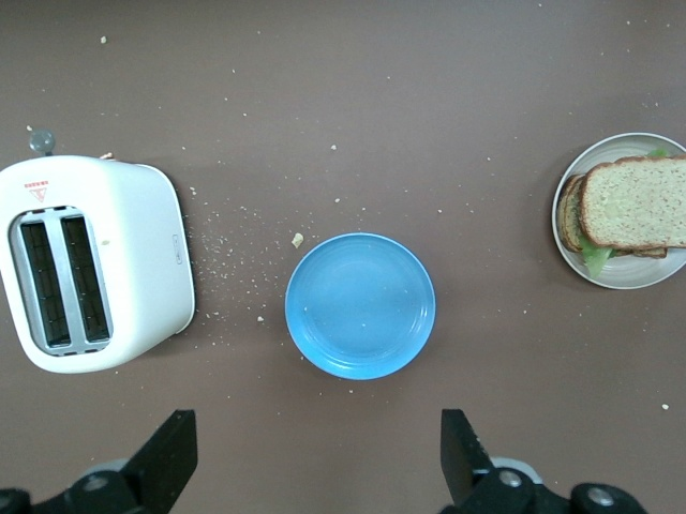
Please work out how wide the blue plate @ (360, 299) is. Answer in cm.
19.6 cm, roughly.

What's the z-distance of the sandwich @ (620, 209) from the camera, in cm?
Estimated at 48.4 cm.

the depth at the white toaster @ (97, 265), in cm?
It's about 40.3 cm away.

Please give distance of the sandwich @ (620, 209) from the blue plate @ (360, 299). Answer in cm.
I'd say 33.2 cm.

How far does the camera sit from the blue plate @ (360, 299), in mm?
The camera is 563 mm from the blue plate @ (360, 299).

